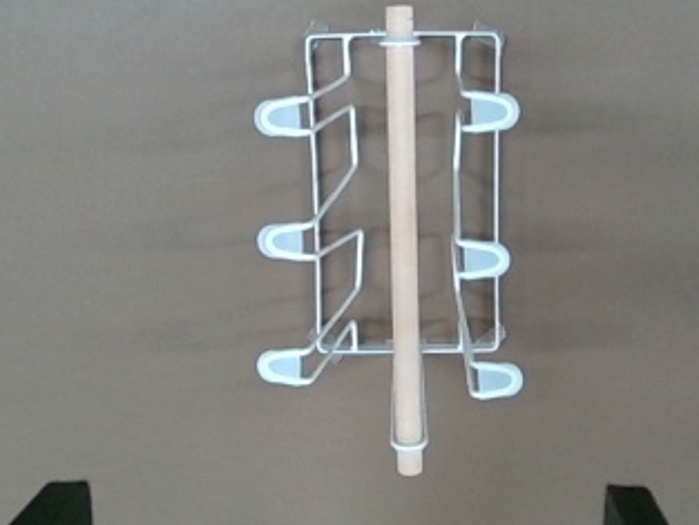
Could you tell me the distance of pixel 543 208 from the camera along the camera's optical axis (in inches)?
24.06

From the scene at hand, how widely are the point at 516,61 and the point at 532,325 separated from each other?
7.55 inches

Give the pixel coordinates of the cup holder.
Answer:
(385, 226)

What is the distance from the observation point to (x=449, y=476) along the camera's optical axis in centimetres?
67.1

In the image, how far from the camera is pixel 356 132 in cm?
60.5

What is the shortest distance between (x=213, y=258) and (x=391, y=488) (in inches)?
8.81

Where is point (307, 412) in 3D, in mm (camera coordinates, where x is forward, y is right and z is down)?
(666, -31, 112)

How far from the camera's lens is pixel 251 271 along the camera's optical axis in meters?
0.64

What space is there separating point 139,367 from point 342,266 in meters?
0.17

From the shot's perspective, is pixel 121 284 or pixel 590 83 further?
pixel 121 284

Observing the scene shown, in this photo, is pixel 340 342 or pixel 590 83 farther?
pixel 340 342

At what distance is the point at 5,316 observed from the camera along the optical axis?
0.66 m

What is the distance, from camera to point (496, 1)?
0.58 meters

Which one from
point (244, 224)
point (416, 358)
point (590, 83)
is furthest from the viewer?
point (244, 224)

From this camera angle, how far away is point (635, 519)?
0.450ft

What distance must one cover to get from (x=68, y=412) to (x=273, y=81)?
299 mm

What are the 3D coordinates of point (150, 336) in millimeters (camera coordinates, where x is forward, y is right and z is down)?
(659, -147, 54)

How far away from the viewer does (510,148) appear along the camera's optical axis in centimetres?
60.2
